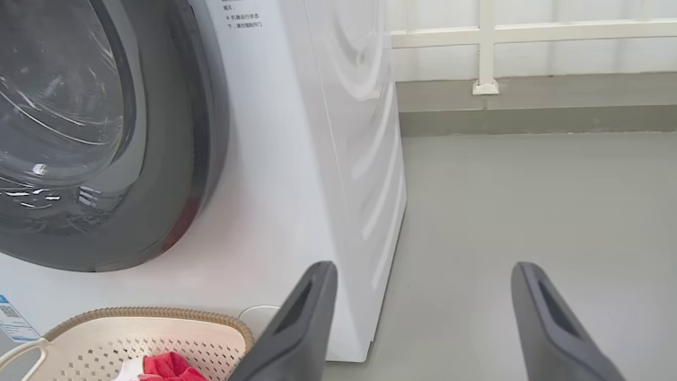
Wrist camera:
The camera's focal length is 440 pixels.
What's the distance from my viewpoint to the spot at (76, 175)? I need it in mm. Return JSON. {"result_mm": 572}
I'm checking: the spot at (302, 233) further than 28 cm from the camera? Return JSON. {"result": true}
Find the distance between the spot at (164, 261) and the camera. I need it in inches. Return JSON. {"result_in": 23.5}
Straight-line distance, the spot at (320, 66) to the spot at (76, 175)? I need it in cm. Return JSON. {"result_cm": 32.3}
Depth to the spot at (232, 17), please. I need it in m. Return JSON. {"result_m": 0.409}
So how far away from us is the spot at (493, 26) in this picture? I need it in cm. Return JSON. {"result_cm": 126.9}
